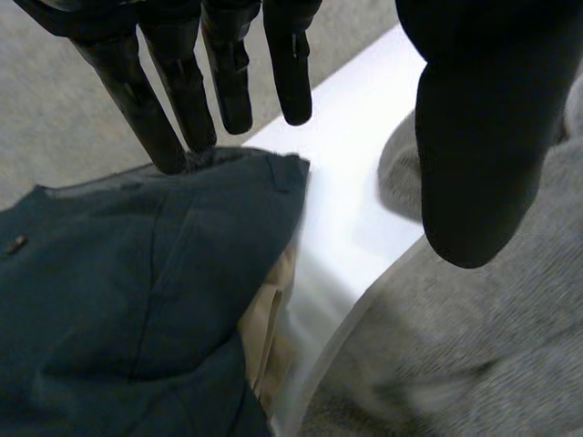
Input: For this image, determine the depth of the point at (86, 388).
Output: 7.0 in
Input: Estimate how far from the lens the point at (389, 65) is.
Output: 23.2 in
Input: Distance of the point at (134, 282) from the lens?
Output: 8.5 in
